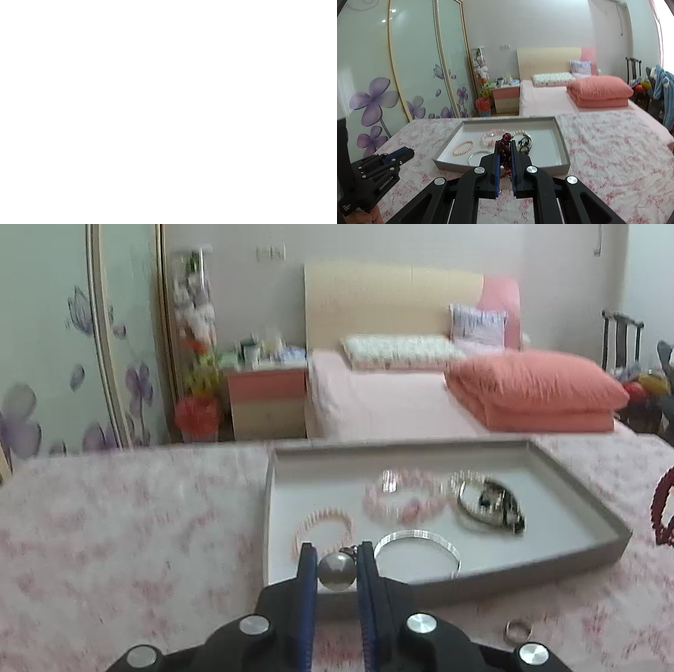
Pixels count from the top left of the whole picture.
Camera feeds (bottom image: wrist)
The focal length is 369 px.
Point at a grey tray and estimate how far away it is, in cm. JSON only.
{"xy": [548, 567], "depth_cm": 24.3}
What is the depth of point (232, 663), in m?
0.062
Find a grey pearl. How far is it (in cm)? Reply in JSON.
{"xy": [336, 571], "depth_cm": 11.9}
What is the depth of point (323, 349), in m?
2.181
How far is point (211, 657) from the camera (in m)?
0.063
